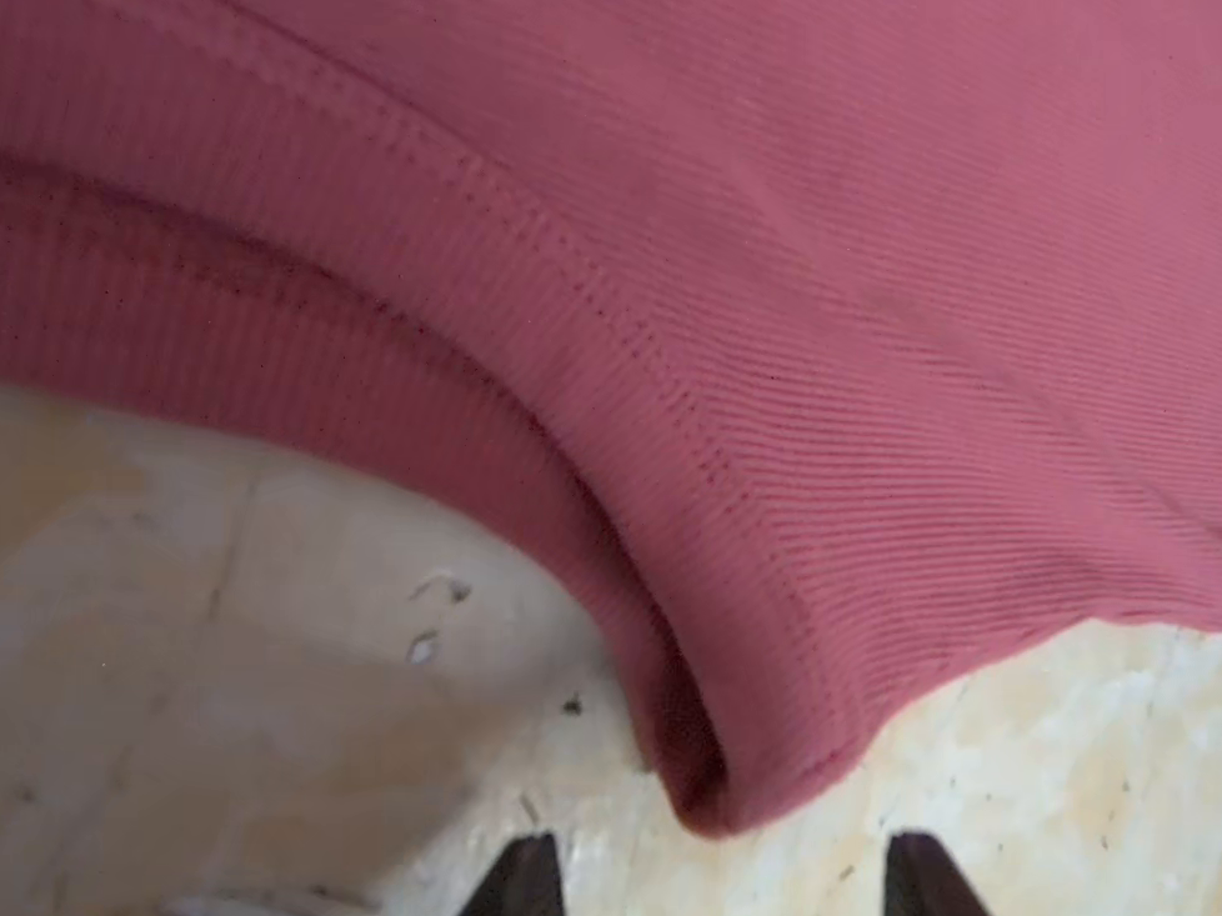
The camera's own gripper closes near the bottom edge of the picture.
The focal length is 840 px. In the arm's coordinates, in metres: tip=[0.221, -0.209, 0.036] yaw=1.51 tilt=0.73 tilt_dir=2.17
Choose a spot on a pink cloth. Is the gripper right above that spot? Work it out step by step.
Pink cloth: at (782, 120)
Going straight down, the gripper lands at: (597, 796)
Gap right in the image ≈ 0.025 m
Gap up in the image ≈ 0.088 m
Image right, in the arm's axes = (cos(yaw), sin(yaw)) = (cos(1.51), sin(1.51)) = (0.061, 0.998)
Image up, in the arm's axes = (-sin(yaw), cos(yaw)) = (-0.998, 0.061)
Move = gap right · image right + gap up · image up = 0.025 · (0.061, 0.998) + 0.088 · (-0.998, 0.061) = (-0.086, 0.030) m
Target = tip + move = (0.221, -0.209) + (-0.086, 0.030) = (0.135, -0.179) m
Length of the move = √((-0.086)² + 0.030²) = 0.091 m
Lined up (within 0.02 m)? 0.091 ≥ 0.02, so no
